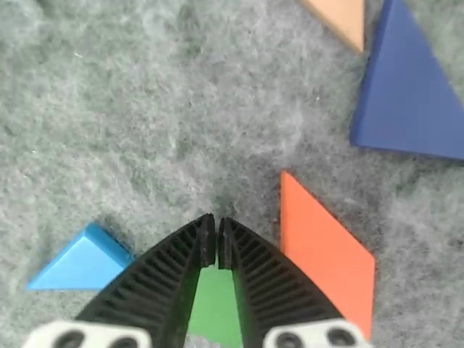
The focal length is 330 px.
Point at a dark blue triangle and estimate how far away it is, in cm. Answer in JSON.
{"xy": [409, 112], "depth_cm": 10.9}
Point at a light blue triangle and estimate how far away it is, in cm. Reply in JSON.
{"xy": [94, 259], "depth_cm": 12.0}
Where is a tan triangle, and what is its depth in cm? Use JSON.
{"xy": [344, 14], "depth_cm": 10.0}
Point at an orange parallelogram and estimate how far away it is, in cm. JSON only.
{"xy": [316, 242], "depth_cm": 11.8}
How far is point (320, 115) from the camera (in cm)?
11.6
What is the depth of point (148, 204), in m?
0.124
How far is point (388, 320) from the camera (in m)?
0.136
